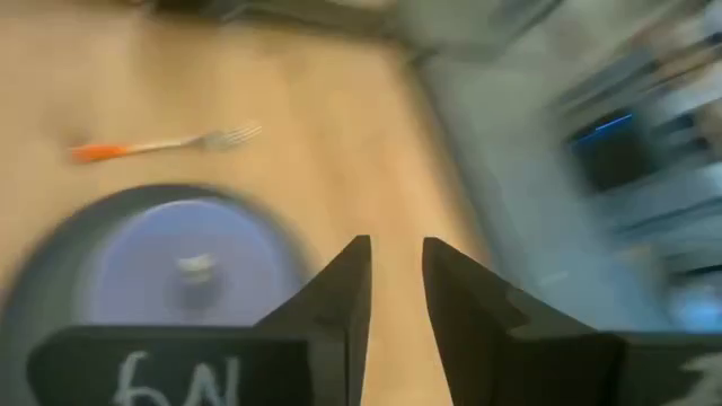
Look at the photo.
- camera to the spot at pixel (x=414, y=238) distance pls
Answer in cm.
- 49.0 centimeters
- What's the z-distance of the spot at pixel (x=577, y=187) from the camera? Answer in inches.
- 96.5 inches
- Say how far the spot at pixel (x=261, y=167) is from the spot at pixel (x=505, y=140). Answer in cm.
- 208.9 centimeters
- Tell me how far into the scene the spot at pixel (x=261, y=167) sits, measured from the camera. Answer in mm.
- 419 millimeters
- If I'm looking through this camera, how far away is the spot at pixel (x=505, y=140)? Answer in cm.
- 222.0 centimeters
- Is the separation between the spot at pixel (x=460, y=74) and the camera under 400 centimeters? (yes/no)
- yes
